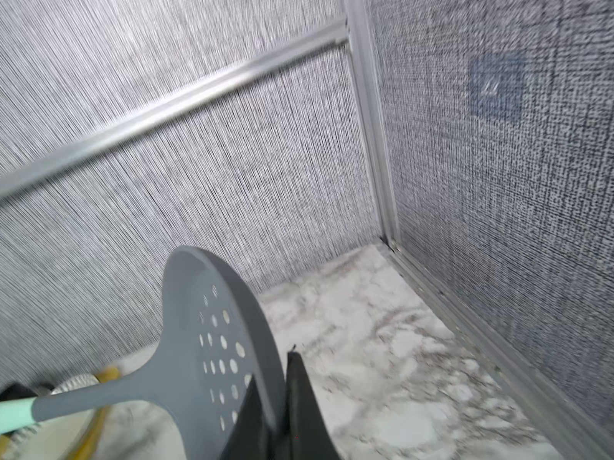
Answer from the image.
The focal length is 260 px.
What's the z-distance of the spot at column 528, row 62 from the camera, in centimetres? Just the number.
27.8
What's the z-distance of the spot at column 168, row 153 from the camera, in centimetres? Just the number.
46.8
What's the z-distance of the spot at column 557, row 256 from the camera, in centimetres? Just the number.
34.2
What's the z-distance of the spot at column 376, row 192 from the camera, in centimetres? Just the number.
60.8
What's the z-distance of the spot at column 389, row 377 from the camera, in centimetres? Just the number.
45.8
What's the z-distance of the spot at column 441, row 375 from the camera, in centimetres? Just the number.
44.2
